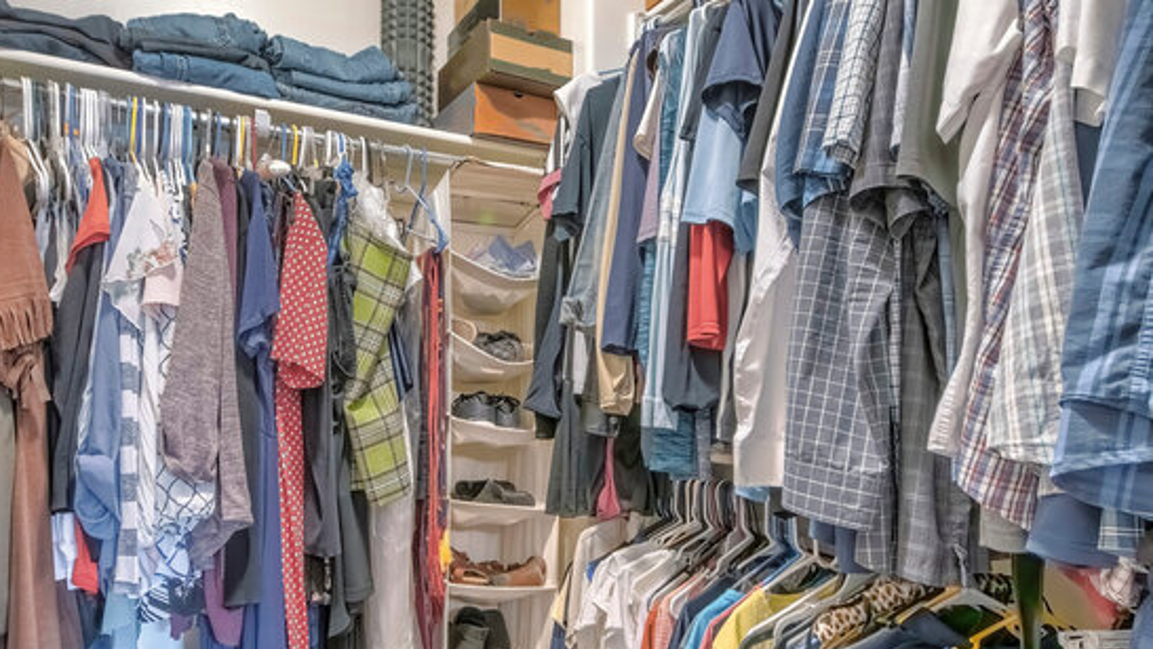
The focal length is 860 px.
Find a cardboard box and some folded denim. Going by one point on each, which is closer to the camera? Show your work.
Cardboard box: at (506, 62), depth ~ 217.5 cm
Folded denim: at (45, 41), depth ~ 190.1 cm
Comparison: 190.1 < 217.5
Answer: folded denim
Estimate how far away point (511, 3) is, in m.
2.317
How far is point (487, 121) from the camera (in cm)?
220.9
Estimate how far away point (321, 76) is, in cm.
217.1
